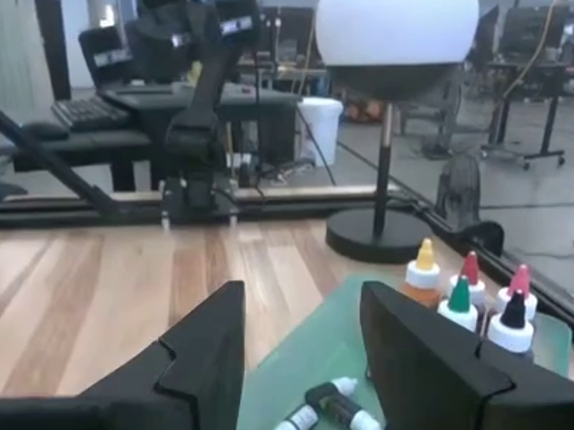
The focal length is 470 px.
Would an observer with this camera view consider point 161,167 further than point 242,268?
Yes

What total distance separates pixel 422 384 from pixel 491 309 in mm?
330

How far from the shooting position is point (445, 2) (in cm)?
54.2

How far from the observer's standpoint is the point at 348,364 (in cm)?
43.4

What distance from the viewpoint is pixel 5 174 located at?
38.30 inches

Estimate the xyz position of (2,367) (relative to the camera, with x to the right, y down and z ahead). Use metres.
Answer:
(-0.258, 0.138, 0.403)

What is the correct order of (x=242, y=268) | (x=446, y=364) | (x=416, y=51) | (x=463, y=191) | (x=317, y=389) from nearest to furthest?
(x=446, y=364) < (x=317, y=389) < (x=416, y=51) < (x=242, y=268) < (x=463, y=191)

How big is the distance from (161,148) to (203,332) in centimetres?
110.4

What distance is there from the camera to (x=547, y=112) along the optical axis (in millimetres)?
4792

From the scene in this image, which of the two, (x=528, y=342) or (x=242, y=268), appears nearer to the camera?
(x=528, y=342)

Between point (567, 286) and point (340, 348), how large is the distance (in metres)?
2.42

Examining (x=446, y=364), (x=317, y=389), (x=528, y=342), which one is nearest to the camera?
(x=446, y=364)

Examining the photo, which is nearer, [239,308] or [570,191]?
[239,308]

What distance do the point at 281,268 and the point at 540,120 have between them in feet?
16.17

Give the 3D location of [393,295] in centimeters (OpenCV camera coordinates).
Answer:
(2.2, 1.7, 9.7)

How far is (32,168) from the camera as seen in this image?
1.02 meters

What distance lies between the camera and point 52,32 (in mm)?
4094

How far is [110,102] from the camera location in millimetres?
1224

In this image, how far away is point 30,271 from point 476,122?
5.03 metres

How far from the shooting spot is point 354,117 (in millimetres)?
5539

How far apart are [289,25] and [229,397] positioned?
462.1cm

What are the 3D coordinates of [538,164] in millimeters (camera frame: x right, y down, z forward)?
(2413, -483, 4628)

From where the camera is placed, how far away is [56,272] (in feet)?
1.90
